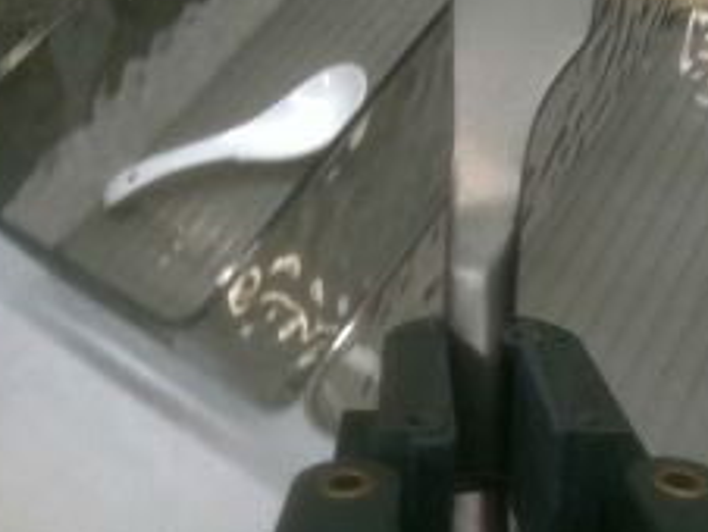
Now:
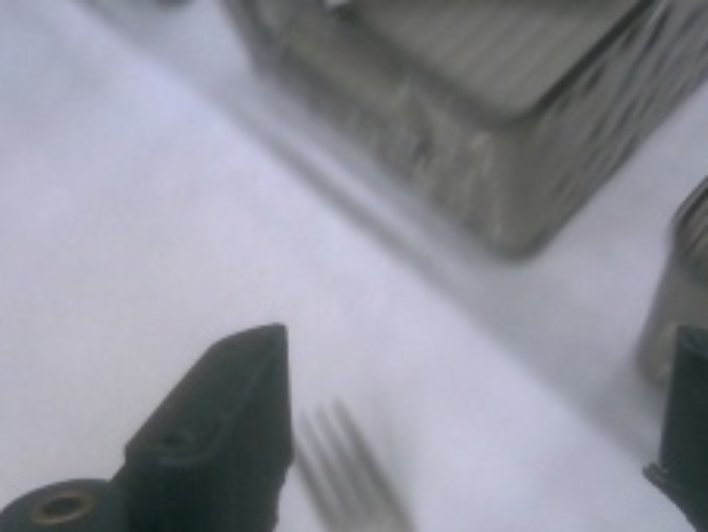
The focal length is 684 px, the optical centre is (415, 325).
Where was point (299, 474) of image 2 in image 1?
out of view
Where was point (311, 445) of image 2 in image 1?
out of view
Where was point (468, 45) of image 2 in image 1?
[226, 224]
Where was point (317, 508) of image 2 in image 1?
out of view
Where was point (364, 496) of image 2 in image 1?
out of view
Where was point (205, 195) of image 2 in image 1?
[10, 396]
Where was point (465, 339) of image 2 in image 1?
[239, 487]
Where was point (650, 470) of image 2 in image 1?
out of view
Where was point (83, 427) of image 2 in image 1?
out of view
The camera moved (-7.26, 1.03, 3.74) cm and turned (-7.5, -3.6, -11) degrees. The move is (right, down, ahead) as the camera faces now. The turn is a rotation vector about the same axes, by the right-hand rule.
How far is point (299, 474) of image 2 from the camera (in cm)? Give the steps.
Same point in image 1: out of view, so can't triangulate
Depth by eye ≈ 21.6 cm
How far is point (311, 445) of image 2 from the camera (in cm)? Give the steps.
Same point in image 1: out of view, so can't triangulate
Depth by eye ≈ 21.9 cm
